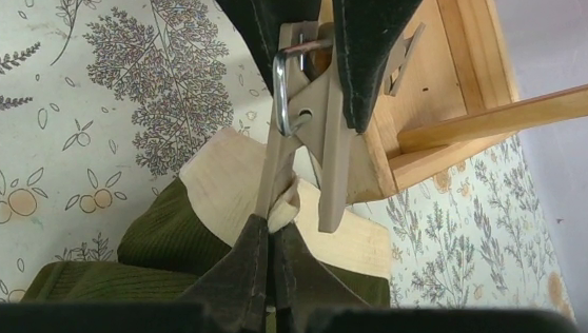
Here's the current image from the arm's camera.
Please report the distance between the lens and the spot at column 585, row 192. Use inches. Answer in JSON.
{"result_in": 22.1}
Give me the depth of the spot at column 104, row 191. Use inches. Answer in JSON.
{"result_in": 9.0}
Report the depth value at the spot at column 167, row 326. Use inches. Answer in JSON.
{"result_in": 1.3}
